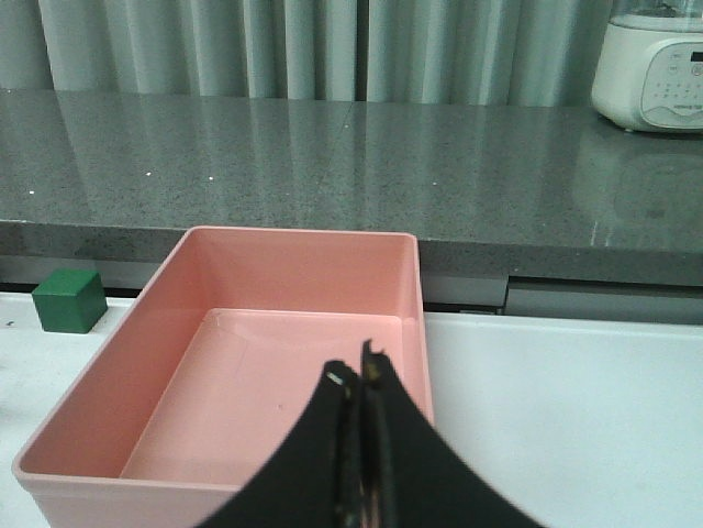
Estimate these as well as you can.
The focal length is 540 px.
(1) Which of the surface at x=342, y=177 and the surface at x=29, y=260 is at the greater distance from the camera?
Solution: the surface at x=342, y=177
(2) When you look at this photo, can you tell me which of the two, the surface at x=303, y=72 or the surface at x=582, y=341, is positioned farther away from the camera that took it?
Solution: the surface at x=303, y=72
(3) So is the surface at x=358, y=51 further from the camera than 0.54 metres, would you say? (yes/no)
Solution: yes
